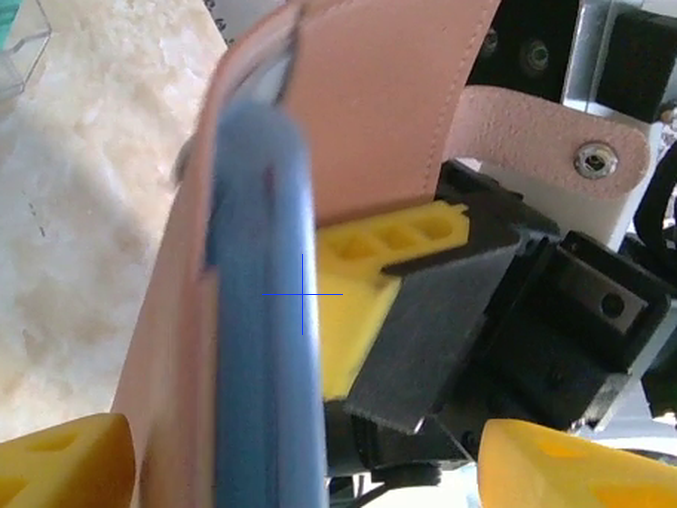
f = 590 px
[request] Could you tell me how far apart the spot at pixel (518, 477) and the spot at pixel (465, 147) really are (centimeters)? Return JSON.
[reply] {"value_cm": 9.8}
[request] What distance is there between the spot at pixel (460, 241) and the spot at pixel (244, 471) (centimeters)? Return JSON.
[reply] {"value_cm": 8.5}
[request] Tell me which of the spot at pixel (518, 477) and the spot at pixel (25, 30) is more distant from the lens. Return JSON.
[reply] {"value": "spot at pixel (25, 30)"}
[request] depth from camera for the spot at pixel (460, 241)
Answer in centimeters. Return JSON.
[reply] {"value_cm": 13.4}
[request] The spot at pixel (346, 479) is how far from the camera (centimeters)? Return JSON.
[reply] {"value_cm": 51.8}
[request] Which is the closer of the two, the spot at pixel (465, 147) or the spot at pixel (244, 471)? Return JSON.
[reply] {"value": "spot at pixel (244, 471)"}
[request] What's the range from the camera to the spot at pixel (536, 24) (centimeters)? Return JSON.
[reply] {"value_cm": 14.9}
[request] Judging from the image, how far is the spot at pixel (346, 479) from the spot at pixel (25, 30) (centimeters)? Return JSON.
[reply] {"value_cm": 42.9}
